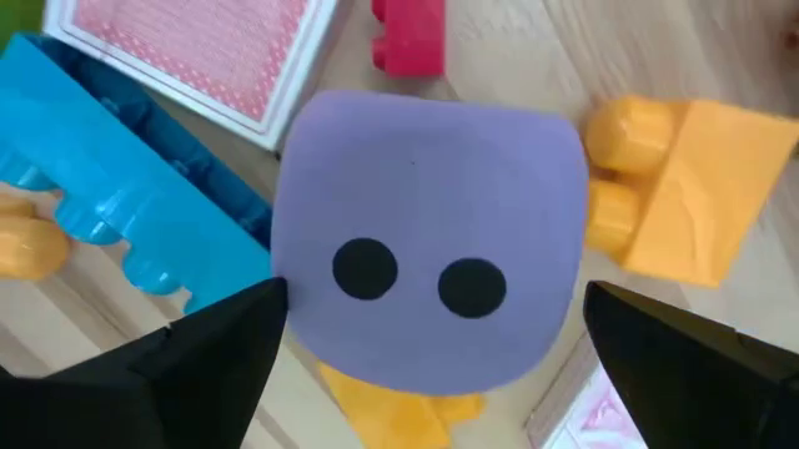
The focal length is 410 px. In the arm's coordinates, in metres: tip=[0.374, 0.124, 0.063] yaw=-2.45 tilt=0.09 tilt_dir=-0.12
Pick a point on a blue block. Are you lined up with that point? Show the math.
Blue block: at (119, 201)
Going straight down, the gripper lands at: (439, 296)
Offset right in the picture ~ -0.121 m
Offset up in the picture ~ 0.014 m
Picture right, in the arm's axes = (cos(yaw), sin(yaw)) = (cos(-2.45), sin(-2.45)) = (-0.770, -0.638)
Picture up, in the arm's axes = (-sin(yaw), cos(yaw)) = (0.638, -0.770)
Move = offset right * picture right + offset up * picture up = -0.121 * (-0.770, -0.638) + 0.014 * (0.638, -0.770) = (0.102, 0.066) m
Goal = tip + move = (0.374, 0.124) + (0.102, 0.066) = (0.476, 0.190) m
Length of the move = sqrt(0.102**2 + 0.066**2) = 0.121 m
Lined up (within 0.02 m)? 0.121 >= 0.02, so no
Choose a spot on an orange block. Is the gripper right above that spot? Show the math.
Orange block: at (687, 206)
Going straight down, the gripper lands at: (439, 296)
Offset right in the picture ~ 0.088 m
Offset up in the picture ~ 0.015 m
Picture right, in the arm's axes = (cos(yaw), sin(yaw)) = (cos(-2.45), sin(-2.45)) = (-0.770, -0.638)
Picture up, in the arm's axes = (-sin(yaw), cos(yaw)) = (0.638, -0.770)
Move = offset right * picture right + offset up * picture up = 0.088 * (-0.770, -0.638) + 0.015 * (0.638, -0.770) = (-0.058, -0.068) m
Goal = tip + move = (0.374, 0.124) + (-0.058, -0.068) = (0.316, 0.056) m
Length of the move = sqrt((-0.058)**2 + (-0.068)**2) = 0.089 m
Lined up (within 0.02 m)? 0.089 >= 0.02, so no
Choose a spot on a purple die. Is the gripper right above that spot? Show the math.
Purple die: at (431, 267)
Going straight down, the gripper lands at: (439, 296)
Offset right in the picture ~ -0.002 m
Offset up in the picture ~ 0.008 m
Picture right, in the arm's axes = (cos(yaw), sin(yaw)) = (cos(-2.45), sin(-2.45)) = (-0.770, -0.638)
Picture up, in the arm's axes = (-sin(yaw), cos(yaw)) = (0.638, -0.770)
Move = offset right * picture right + offset up * picture up = -0.002 * (-0.770, -0.638) + 0.008 * (0.638, -0.770) = (0.007, -0.005) m
Goal = tip + move = (0.374, 0.124) + (0.007, -0.005) = (0.381, 0.119) m
Length of the move = sqrt(0.007**2 + (-0.005)**2) = 0.009 m
Lined up (within 0.02 m)? 0.009 < 0.02, so yes
